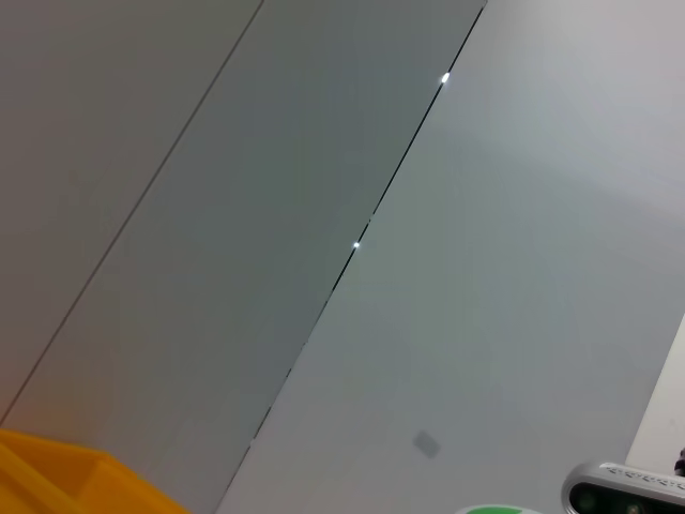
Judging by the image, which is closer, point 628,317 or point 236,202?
point 236,202

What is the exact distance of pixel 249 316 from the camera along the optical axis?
0.707 metres

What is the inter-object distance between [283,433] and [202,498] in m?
0.120

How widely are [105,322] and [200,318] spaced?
124 mm

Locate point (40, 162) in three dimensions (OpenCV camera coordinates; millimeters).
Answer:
(-186, -62, 415)

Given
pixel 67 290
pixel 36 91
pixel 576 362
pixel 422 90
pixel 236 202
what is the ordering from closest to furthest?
pixel 36 91, pixel 67 290, pixel 236 202, pixel 576 362, pixel 422 90

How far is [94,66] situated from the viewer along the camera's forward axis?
0.425 meters

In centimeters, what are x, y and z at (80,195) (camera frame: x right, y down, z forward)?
(-17.5, -4.5, 45.2)

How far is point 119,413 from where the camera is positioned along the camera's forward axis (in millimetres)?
576

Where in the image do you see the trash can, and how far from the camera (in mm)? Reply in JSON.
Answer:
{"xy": [65, 475], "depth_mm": 514}

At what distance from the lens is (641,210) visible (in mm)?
810

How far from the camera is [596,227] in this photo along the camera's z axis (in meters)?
0.815

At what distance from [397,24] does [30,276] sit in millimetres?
509

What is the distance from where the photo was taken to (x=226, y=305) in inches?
25.94

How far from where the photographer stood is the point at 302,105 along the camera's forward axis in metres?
0.647

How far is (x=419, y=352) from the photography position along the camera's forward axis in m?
0.814

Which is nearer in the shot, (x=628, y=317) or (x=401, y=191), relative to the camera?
(x=628, y=317)

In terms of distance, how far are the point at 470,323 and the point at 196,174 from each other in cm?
41.6
